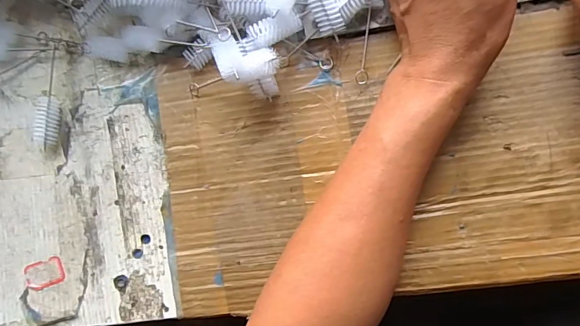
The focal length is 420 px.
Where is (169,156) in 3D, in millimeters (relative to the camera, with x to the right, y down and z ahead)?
(-105, -6, 368)

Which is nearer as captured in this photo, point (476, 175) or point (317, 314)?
point (317, 314)

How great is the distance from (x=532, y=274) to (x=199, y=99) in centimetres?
30.4

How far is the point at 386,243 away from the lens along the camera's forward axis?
290 mm

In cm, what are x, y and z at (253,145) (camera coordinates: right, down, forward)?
(-3.1, -1.4, 35.9)

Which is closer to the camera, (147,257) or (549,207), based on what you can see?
(549,207)

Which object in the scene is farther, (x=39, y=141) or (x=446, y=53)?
(x=39, y=141)

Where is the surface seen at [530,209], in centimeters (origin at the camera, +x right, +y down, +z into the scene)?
(18.6, 3.6, 32.7)

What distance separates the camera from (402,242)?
298 millimetres

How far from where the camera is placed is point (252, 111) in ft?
1.19

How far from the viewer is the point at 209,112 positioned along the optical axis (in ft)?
1.20

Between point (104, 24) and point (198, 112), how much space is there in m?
0.12

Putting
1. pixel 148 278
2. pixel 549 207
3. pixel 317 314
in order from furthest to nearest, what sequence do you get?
pixel 148 278 > pixel 549 207 > pixel 317 314

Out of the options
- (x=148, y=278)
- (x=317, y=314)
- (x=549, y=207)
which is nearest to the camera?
(x=317, y=314)

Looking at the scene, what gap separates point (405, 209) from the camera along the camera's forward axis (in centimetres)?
29.5

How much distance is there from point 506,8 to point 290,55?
0.530 feet

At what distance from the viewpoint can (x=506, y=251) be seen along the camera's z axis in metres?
0.33

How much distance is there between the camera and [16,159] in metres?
0.39

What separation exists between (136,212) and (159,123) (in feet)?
0.27

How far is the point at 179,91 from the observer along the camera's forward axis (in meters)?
0.37

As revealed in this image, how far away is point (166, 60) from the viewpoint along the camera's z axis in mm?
376

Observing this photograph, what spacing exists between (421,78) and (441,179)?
88 millimetres

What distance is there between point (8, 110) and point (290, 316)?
1.066ft
